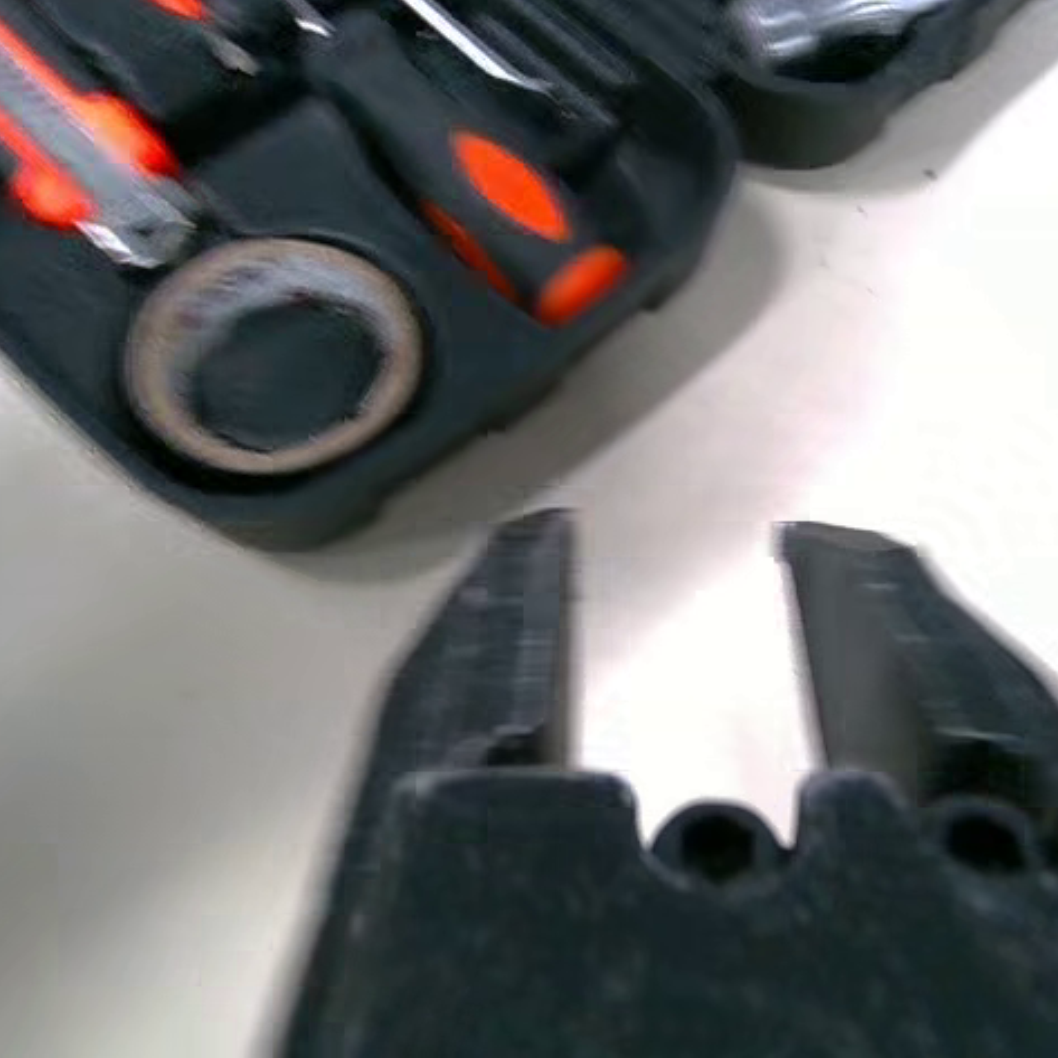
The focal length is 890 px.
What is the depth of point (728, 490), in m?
0.184
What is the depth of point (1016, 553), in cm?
18.3
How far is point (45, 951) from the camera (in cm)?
15.3
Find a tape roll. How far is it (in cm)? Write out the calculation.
Location: (256, 276)
Opposite edges: (126, 357), (423, 357)
Size in pixels = 423 - 126 = 297 px
Physical size: about 5.8 cm
Distance from the camera = focal length * physical size / size in pixels = 890 * 5.8 / 297 = 17.4 cm
